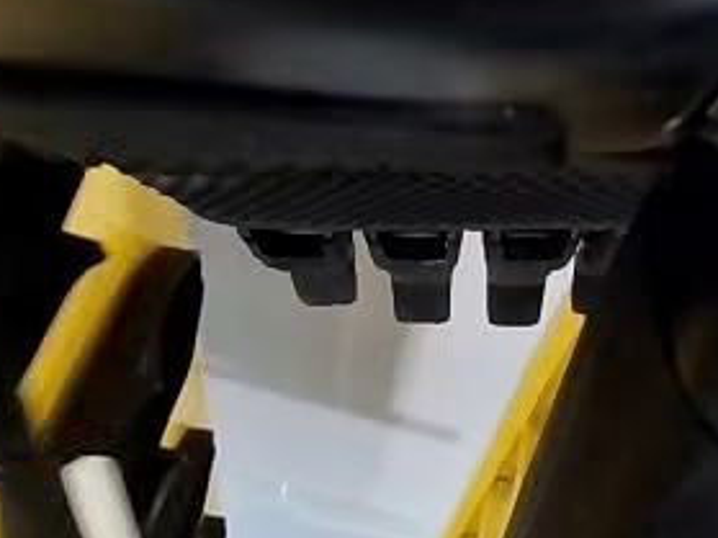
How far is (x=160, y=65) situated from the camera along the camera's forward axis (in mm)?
68

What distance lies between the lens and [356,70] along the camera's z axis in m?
0.06

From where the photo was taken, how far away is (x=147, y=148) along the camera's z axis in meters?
0.08

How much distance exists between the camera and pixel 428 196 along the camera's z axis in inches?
3.43

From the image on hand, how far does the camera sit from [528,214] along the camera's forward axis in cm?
8.7

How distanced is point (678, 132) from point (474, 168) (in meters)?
0.02

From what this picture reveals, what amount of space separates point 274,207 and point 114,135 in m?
0.02

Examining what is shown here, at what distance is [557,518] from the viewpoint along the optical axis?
7.5 centimetres

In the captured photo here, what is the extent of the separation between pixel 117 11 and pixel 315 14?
0.01 meters

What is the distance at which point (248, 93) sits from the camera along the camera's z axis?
0.226 feet

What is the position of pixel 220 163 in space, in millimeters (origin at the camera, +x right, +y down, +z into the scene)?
(-13, -10, 81)

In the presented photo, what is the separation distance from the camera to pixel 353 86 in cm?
6.6

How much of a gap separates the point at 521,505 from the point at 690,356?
0.096 ft

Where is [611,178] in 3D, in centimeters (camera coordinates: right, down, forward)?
(2.4, -0.9, 7.4)

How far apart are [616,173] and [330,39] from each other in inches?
1.13

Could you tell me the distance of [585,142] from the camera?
0.222 feet

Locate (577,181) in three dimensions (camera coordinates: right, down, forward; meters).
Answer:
(0.021, -0.009, 0.075)
